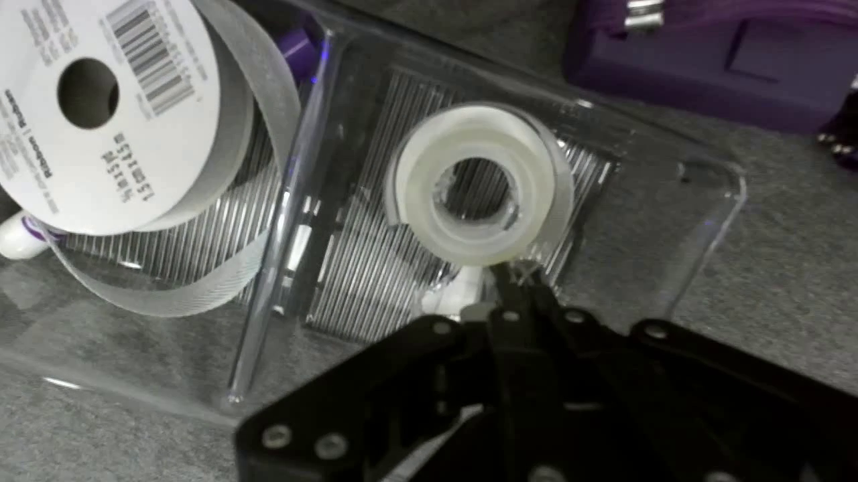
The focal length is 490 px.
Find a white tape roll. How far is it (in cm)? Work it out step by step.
Position in the image: (429, 181)
Edge pixels: (384, 207), (567, 160)
Apparent size = √((567 - 384)² + (207 - 160)²) = 189 px
True size ≈ 6.5 cm
Depth = focal length · true size / apparent size = 490 · 6.5 / 189 = 16.9 cm
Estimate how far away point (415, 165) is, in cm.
16.1
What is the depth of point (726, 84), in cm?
13.8
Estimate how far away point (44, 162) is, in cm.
14.3
